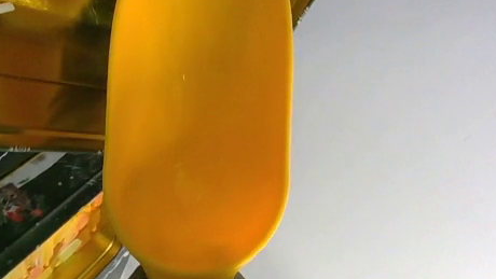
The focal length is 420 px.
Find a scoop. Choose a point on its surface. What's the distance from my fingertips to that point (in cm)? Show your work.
Where the fingertips would meet: pixel (180, 246), depth ≈ 14.9 cm
Scoop: pixel (198, 88), depth ≈ 11.8 cm
Ahead = object depth − fingertip depth = 11.8 − 14.9 = -3.1 cm
Right of the fingertips ≈ 0.6 cm
Down from the fingertips ≈ -4.8 cm
Straight-line distance = √(ahead² + right² + down²) = √((-3.1)² + 0.6² + (-4.8)²) = 5.7 cm
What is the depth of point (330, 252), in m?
0.615
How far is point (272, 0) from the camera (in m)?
0.118
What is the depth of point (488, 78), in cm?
41.8
